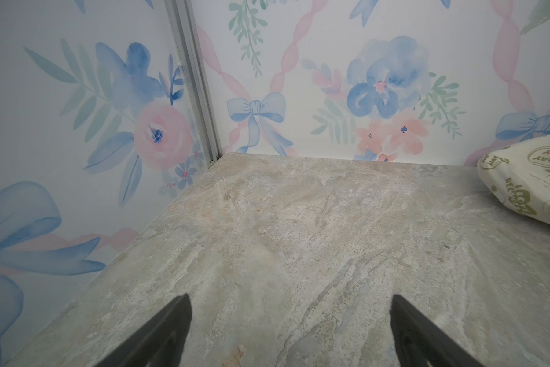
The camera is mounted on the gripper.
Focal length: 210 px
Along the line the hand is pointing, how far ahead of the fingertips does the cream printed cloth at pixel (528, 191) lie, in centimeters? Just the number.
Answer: 16.4
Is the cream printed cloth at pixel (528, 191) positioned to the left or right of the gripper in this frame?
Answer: right
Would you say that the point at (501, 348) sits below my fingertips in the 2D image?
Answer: yes
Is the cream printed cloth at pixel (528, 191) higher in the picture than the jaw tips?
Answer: yes
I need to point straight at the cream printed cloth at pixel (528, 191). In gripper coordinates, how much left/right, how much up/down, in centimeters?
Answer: right 30.5; down 3.2
